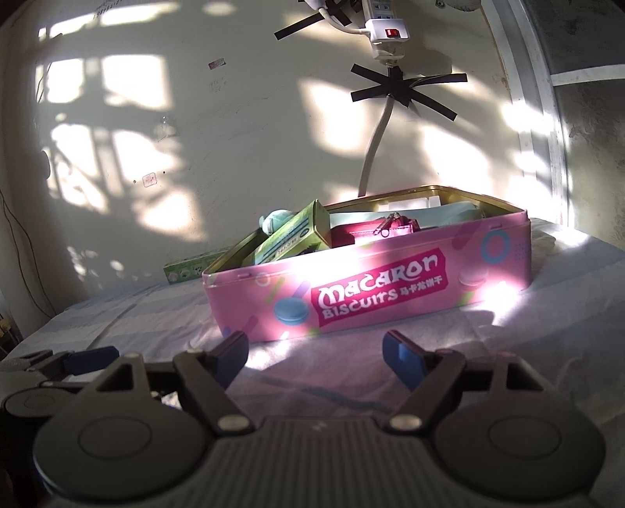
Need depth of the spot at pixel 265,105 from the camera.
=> 17.6 in
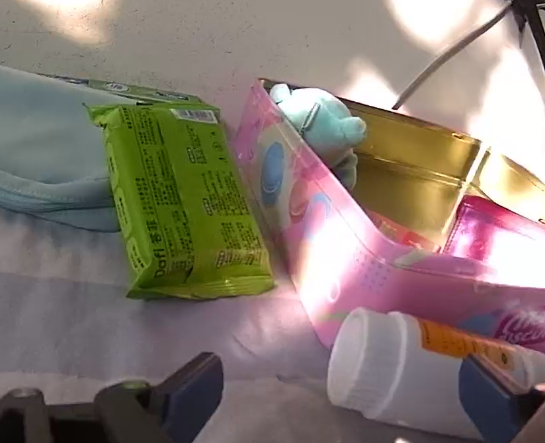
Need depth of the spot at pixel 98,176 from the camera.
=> 10.6 in
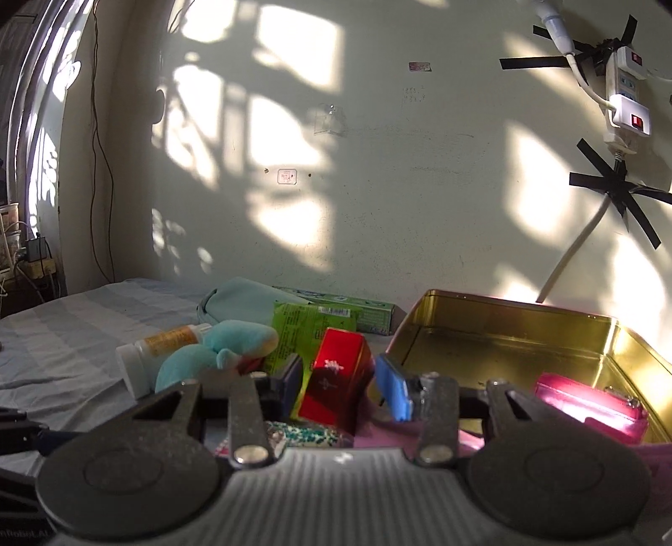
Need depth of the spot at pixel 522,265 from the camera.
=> 15.0 in
